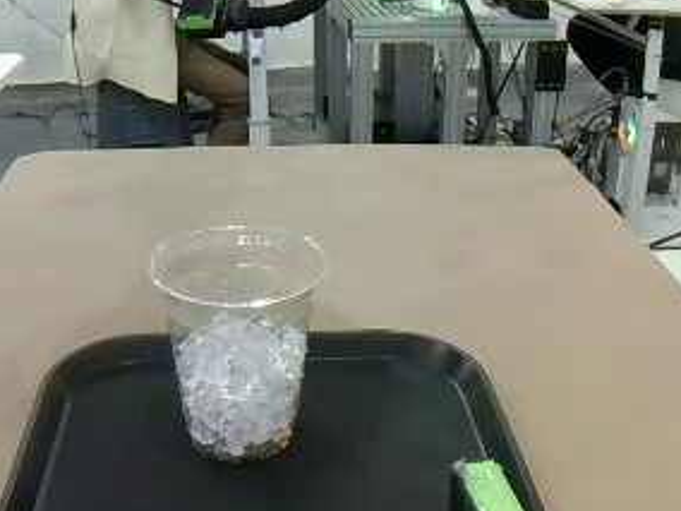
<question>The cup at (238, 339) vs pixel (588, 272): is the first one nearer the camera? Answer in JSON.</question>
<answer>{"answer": true}</answer>
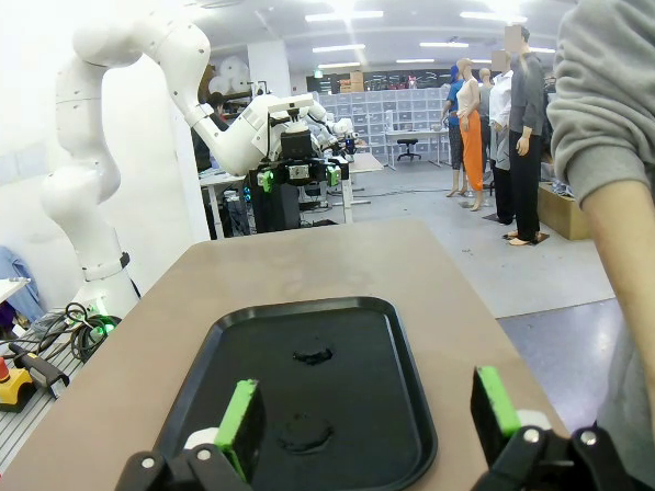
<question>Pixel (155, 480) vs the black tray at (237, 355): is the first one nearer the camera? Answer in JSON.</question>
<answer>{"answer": true}</answer>
